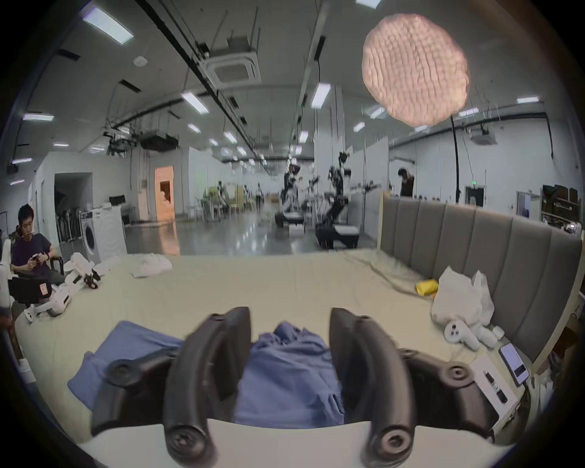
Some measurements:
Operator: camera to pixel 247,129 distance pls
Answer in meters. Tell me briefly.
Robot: Seen from the camera, pixel 247,129 lies at a depth of 6.457 meters.
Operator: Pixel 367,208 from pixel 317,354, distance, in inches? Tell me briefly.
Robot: The segment joining pixel 367,208 and pixel 317,354 has a length of 129.8 inches.
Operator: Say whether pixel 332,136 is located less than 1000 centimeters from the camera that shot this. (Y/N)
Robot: Y
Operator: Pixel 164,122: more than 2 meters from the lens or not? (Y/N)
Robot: Y
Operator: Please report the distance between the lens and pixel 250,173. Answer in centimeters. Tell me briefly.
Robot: The camera sees pixel 250,173 at a depth of 676.4 centimeters.
